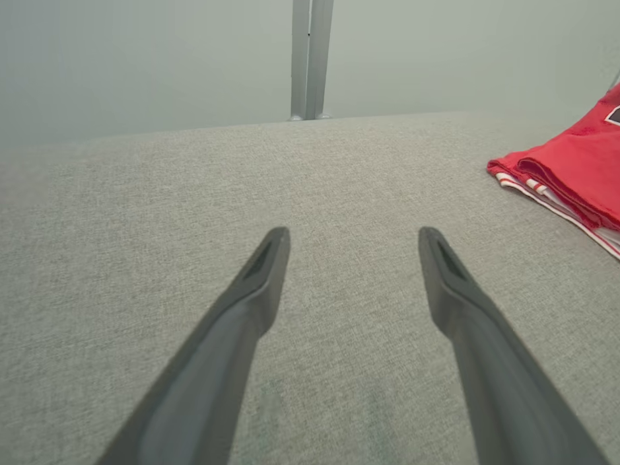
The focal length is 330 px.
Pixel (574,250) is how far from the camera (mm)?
226 millimeters from the camera.
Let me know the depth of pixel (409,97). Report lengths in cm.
The depth is 75.0 centimeters.
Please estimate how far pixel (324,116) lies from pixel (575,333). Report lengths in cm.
Roughly 63.1 centimeters.
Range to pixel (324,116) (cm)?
Roughly 70.6 centimeters from the viewpoint.
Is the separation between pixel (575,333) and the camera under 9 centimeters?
no
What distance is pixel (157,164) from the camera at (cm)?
Close to 27.8 centimeters.
